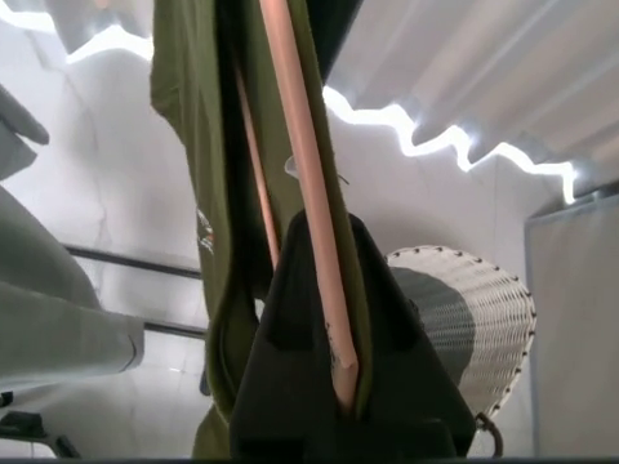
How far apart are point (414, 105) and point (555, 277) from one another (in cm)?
64.1

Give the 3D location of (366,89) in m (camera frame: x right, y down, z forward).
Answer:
(0.161, -0.402, 1.179)

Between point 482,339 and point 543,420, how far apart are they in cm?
52.8

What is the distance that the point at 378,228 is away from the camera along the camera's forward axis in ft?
3.949

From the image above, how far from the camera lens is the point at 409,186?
126.5 centimetres

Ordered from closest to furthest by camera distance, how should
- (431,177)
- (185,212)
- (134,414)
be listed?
(134,414), (185,212), (431,177)

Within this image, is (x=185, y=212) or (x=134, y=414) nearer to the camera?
(x=134, y=414)

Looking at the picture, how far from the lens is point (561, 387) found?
1.127 meters

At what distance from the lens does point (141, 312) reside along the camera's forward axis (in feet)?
3.275

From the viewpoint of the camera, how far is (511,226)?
51.82 inches

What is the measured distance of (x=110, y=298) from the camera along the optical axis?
98.9cm

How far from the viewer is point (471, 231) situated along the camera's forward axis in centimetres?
127.4

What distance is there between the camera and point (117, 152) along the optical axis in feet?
3.559

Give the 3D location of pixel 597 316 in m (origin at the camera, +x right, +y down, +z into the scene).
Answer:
(0.738, 0.217, 1.091)

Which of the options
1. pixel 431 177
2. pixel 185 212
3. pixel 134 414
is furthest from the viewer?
pixel 431 177

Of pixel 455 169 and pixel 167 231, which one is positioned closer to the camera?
pixel 167 231

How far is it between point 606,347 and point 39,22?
171.5 centimetres

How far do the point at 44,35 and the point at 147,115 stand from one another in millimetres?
372

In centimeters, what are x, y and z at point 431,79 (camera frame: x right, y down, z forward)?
(31.7, -39.9, 109.8)

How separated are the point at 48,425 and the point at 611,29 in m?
1.446

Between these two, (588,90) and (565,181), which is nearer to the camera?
(588,90)

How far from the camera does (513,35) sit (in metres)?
0.882

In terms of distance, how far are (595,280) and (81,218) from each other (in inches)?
52.75
